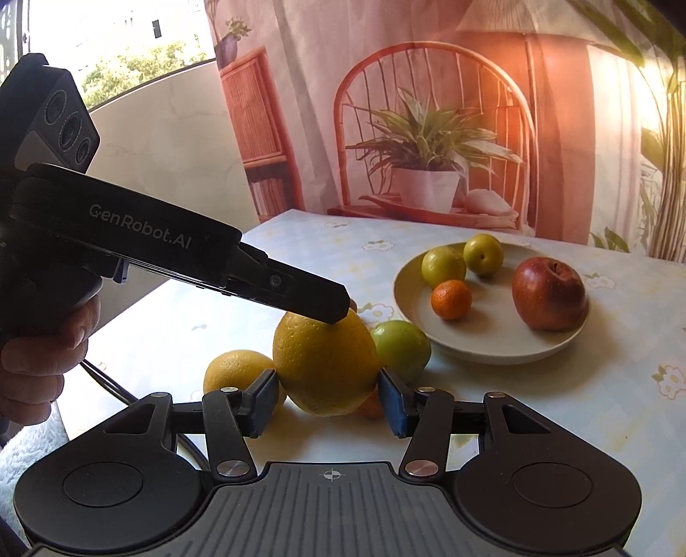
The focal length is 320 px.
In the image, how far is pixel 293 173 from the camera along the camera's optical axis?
2.401 ft

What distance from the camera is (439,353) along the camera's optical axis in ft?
0.822

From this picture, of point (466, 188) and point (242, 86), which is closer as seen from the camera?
point (466, 188)

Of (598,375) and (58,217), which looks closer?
(58,217)

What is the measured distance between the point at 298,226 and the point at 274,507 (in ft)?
1.864

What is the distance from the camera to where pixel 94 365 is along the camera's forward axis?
1.071ft

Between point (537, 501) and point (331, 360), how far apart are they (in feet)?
0.314

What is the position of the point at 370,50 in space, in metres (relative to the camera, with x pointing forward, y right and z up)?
(0.457, 0.075, 0.456)

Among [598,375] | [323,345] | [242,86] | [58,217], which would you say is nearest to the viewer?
[58,217]

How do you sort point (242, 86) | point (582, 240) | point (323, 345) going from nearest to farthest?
1. point (323, 345)
2. point (582, 240)
3. point (242, 86)

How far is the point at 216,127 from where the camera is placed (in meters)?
0.889

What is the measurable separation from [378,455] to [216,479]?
6.06 inches

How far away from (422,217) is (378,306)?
13.95 inches

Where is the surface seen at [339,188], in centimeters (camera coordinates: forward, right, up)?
(70.0, 2.4, 24.8)

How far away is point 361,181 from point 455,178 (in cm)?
21.0

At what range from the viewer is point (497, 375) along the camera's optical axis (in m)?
0.215

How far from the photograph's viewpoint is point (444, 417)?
0.079 meters

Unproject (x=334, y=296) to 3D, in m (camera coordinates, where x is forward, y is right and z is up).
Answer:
(0.133, 0.002, 0.001)

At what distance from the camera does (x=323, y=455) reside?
19.1cm

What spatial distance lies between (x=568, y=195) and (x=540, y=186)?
0.055 m

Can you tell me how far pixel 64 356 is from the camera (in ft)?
0.348

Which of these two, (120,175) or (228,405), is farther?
(120,175)

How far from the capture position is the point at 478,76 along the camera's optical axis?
15.24 inches
